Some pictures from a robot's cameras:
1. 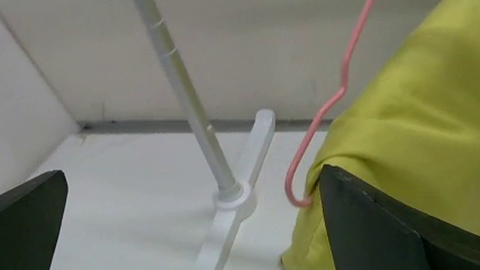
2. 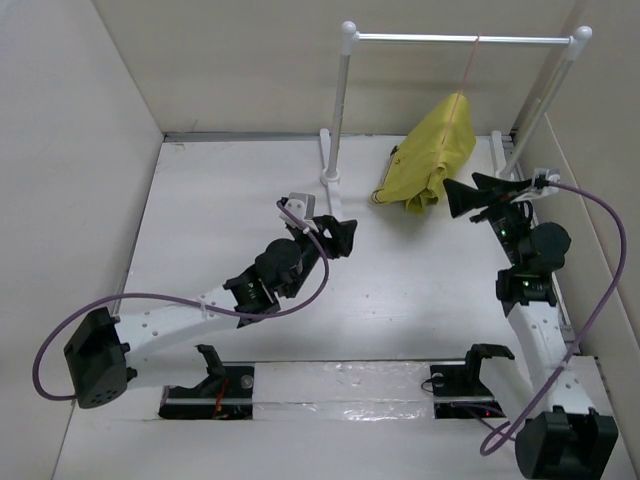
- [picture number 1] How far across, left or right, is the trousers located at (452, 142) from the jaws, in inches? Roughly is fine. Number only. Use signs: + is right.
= 6
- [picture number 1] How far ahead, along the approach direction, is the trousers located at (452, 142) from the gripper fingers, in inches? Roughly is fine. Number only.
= 3
